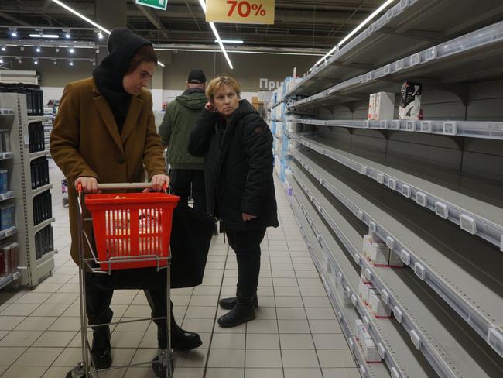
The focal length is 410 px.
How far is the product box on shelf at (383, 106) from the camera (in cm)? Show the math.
Opposite edges: (385, 91), (385, 120)
Physical span ≈ 18.0 cm
Apparent span = 120 − 91 = 29 px
Distance = focal length × physical span / apparent span = 410 × 18.0 / 29 = 254.5 cm
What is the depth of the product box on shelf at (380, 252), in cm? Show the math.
Opposite edges: (379, 242), (379, 265)
Physical span ≈ 13.0 cm
Apparent span = 265 − 242 = 23 px
Distance = focal length × physical span / apparent span = 410 × 13.0 / 23 = 231.7 cm
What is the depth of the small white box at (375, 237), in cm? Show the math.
Opposite edges: (370, 230), (380, 242)
Physical span ≈ 9.5 cm
Apparent span = √((380 − 370)² + (242 − 230)²) = 16 px
Distance = focal length × physical span / apparent span = 410 × 9.5 / 16 = 243.4 cm
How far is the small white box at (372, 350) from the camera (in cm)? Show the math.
Opposite edges: (365, 338), (374, 362)
Physical span ≈ 14.1 cm
Apparent span = √((374 − 365)² + (362 − 338)²) = 26 px
Distance = focal length × physical span / apparent span = 410 × 14.1 / 26 = 222.3 cm
